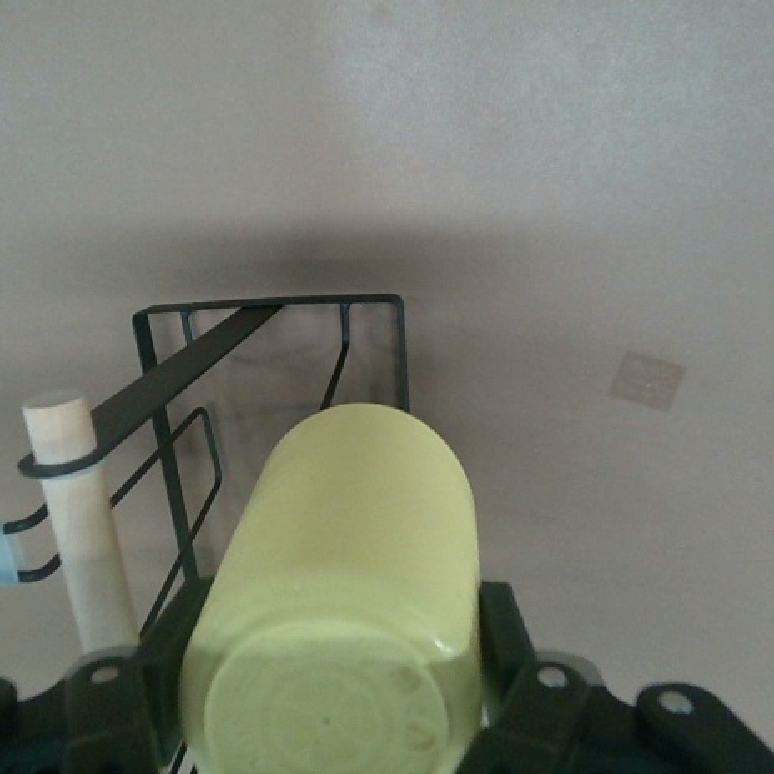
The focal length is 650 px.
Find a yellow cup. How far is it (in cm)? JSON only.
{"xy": [332, 658], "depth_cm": 11.9}
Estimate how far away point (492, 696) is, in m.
0.13
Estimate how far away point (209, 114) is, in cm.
28.8
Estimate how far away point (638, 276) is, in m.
0.29
